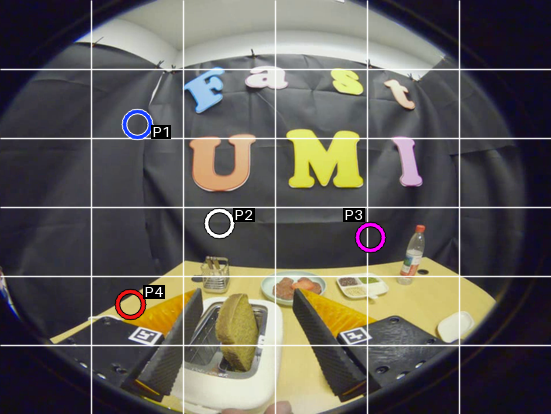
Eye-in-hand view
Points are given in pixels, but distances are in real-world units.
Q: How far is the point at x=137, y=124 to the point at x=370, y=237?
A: ~52.3 inches
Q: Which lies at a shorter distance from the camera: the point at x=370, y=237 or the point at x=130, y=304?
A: The point at x=130, y=304 is nearer the lens.
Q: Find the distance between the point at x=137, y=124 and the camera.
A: It's roughly 25.3 inches from the lens.
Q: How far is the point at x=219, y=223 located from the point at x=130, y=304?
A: approx 22.3 inches
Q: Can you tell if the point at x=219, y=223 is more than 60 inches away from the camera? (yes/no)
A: No
